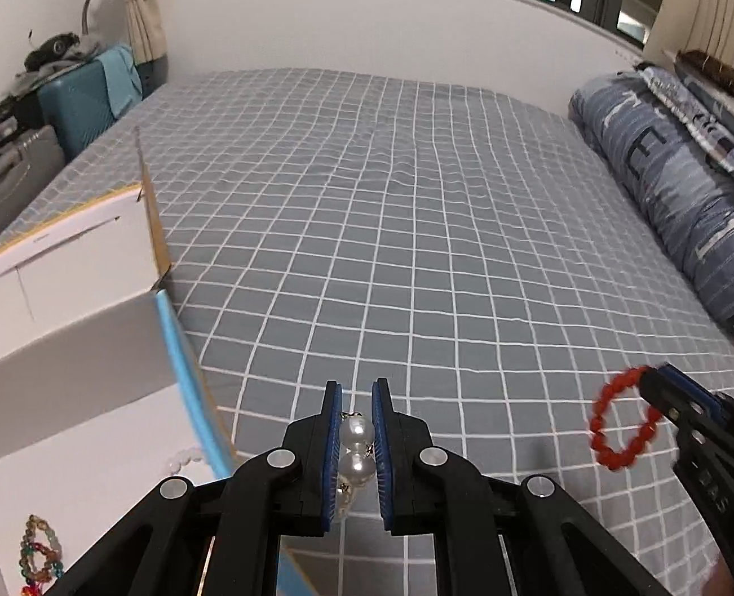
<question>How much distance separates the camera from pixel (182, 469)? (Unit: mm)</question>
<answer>Approx. 235 mm.</answer>
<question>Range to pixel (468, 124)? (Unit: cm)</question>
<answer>Approx. 81 cm.</answer>
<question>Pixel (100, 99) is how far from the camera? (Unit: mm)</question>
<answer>Approx. 673 mm.</answer>
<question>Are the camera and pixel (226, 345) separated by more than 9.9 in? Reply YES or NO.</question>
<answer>YES.</answer>
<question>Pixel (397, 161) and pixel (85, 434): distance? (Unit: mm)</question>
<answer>Approx. 671 mm.</answer>
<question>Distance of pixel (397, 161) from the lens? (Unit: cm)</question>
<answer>Approx. 66 cm.</answer>
